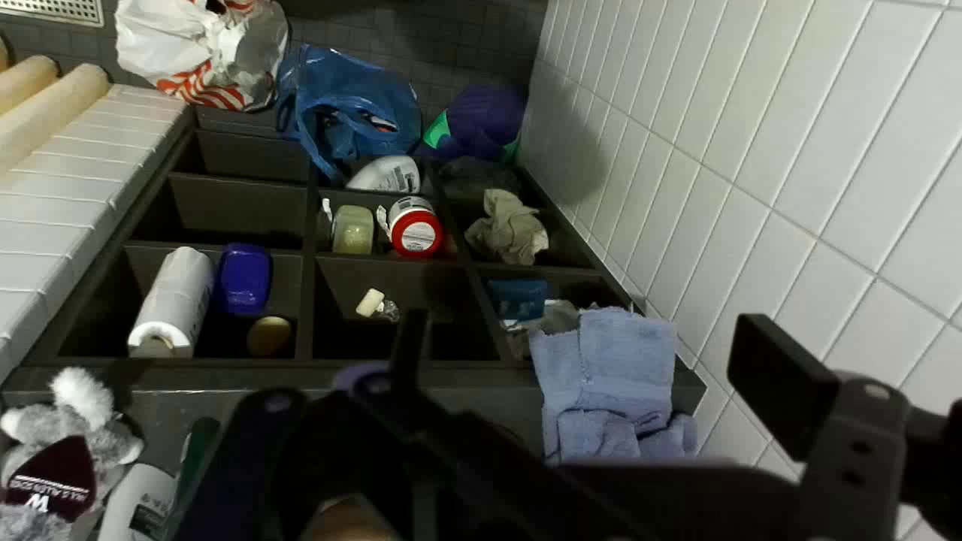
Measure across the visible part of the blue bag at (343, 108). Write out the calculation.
Real span ≈ 31.2 cm
Opposite edges: (291, 55), (390, 155)
Span in the image = sqrt((390 - 291)^2 + (155 - 55)^2) = 141 px
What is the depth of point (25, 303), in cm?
56.2
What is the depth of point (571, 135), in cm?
114.4
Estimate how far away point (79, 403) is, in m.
0.453
